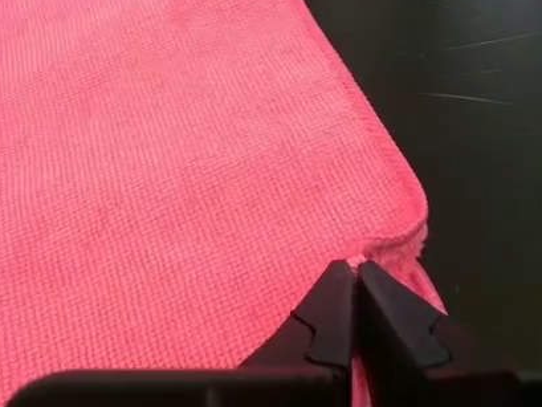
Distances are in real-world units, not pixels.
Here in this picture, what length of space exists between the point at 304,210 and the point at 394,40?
0.284 ft

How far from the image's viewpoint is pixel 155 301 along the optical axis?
12.7cm

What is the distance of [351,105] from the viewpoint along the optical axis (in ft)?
0.49

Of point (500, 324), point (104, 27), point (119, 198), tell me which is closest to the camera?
point (500, 324)

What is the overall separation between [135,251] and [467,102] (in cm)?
12.5

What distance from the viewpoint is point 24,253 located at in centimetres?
14.2

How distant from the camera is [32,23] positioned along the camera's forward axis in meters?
0.19

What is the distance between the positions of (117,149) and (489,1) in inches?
6.30

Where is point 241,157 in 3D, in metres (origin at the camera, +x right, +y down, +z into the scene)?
(-0.009, -0.015, 0.146)

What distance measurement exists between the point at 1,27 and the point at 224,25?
0.319 feet

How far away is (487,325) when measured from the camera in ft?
0.38

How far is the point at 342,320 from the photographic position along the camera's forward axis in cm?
7.2

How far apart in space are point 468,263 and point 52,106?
0.516ft

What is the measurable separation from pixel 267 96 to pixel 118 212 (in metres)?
0.07

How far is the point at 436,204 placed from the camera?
0.443 feet

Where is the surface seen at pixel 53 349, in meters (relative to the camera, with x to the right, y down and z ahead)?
(-0.060, 0.041, 0.125)

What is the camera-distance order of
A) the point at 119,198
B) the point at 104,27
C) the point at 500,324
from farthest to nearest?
1. the point at 104,27
2. the point at 119,198
3. the point at 500,324

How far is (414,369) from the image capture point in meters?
0.06

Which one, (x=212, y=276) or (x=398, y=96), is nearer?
(x=212, y=276)

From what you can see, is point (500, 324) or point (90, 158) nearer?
point (500, 324)

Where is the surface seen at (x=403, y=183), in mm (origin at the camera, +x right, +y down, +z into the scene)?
(42, -6, 133)

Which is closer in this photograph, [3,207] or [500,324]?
[500,324]

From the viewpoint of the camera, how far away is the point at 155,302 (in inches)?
4.99
